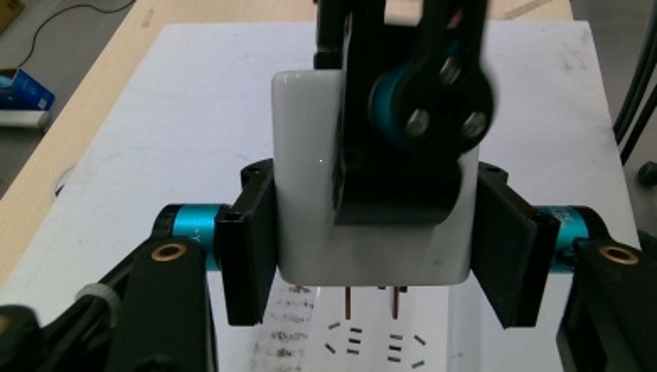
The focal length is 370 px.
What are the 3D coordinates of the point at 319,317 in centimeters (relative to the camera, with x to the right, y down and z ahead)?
(-0.6, 8.5, 23.7)

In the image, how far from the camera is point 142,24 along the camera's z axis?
1.658ft

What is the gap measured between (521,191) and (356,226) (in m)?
0.25

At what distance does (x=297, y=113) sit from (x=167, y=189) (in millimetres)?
298

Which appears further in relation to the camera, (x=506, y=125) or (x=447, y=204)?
(x=506, y=125)

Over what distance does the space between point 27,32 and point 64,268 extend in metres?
2.09

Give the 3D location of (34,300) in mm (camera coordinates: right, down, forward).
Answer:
(-244, 95, 308)

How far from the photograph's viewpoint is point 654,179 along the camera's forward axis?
877 millimetres

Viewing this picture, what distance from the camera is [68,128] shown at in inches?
16.89

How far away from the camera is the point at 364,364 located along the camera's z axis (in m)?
0.22

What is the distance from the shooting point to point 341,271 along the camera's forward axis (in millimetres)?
94

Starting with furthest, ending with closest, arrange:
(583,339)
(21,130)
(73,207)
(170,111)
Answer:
(21,130)
(170,111)
(73,207)
(583,339)

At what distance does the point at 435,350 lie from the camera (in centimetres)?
21.6

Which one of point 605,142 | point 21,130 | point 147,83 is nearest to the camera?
point 605,142

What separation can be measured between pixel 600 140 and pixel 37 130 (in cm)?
177.1

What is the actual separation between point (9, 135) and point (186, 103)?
152.7 cm

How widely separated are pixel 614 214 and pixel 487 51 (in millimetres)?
193

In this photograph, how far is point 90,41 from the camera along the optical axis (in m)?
1.68

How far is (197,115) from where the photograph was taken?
1.258 ft

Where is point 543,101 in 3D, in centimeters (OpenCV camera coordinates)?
(19.4, -7.6, 32.4)

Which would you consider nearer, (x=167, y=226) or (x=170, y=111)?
(x=167, y=226)

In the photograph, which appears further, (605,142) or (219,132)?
(219,132)

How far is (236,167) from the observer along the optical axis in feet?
1.12
